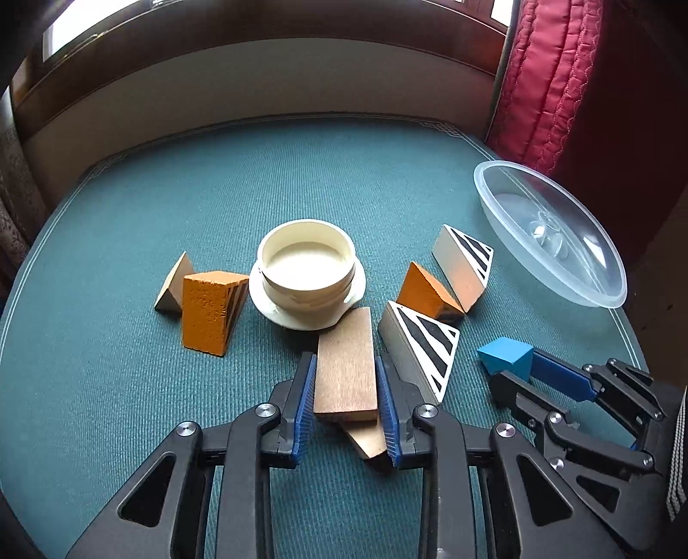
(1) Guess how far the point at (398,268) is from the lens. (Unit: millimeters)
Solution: 188 millimeters.
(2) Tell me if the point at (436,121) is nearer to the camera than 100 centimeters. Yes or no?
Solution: Yes.
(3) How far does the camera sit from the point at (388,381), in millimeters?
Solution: 98 millimeters.
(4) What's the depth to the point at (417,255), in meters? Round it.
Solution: 0.20 meters.
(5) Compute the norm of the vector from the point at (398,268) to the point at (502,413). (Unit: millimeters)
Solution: 124 millimeters.
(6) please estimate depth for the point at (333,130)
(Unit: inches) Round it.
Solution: 13 inches.
